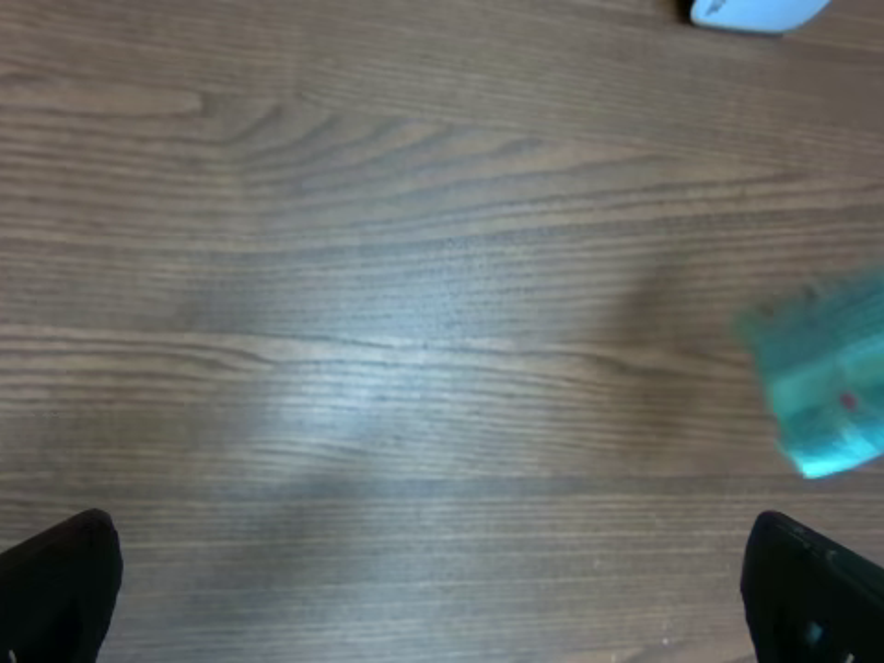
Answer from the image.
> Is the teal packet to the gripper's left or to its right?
right
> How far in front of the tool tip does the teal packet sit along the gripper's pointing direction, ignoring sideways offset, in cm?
roughly 12.4cm
